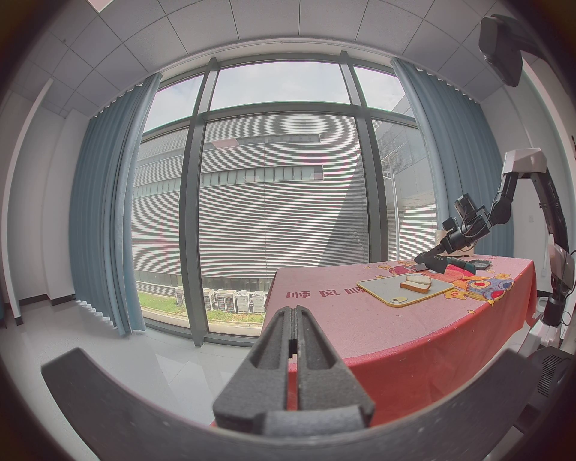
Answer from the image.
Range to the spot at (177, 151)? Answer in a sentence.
The spot at (177, 151) sits about 22.0 cm away.
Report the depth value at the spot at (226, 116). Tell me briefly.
Somewhere near 22.0 cm.
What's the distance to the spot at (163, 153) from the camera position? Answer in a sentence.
I'd say 22.0 cm.
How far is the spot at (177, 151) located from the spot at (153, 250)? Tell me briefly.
approx 17.8 cm
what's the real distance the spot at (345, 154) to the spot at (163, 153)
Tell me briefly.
32.0 cm or so.
